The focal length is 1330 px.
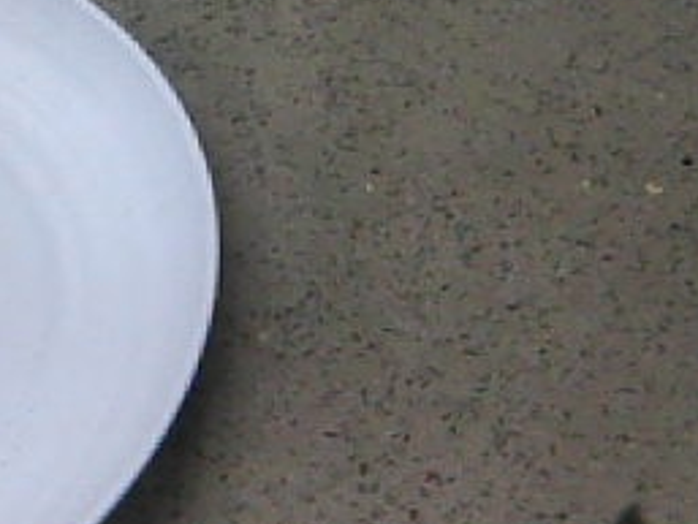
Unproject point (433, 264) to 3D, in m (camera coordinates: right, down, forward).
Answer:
(0.020, 0.001, 0.330)

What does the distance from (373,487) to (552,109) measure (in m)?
0.130

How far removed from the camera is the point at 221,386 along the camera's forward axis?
30.1cm

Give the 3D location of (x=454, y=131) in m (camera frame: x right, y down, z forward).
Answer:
(0.027, -0.034, 0.360)

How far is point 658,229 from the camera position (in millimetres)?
346

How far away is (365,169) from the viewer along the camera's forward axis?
0.348 meters

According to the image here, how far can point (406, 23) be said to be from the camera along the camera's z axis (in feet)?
1.263

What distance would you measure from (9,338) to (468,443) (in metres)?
0.105

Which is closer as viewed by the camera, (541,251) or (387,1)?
(541,251)

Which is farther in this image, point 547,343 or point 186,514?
point 547,343

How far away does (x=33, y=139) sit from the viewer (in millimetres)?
329

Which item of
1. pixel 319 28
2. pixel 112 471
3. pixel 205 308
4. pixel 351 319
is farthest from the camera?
pixel 319 28

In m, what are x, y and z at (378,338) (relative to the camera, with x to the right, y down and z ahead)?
(0.007, 0.018, 0.314)

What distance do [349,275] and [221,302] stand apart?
0.032 m

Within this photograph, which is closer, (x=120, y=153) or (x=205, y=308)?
(x=205, y=308)

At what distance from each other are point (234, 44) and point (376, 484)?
0.141 meters

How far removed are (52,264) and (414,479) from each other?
3.82 inches

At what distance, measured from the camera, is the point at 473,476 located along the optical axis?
11.55 inches

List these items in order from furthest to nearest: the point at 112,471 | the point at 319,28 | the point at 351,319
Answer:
the point at 319,28, the point at 351,319, the point at 112,471

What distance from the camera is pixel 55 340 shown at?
29.6 centimetres

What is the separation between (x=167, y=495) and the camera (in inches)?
11.08

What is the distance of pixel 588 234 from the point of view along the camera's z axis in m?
0.342

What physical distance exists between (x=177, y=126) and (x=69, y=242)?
0.038m
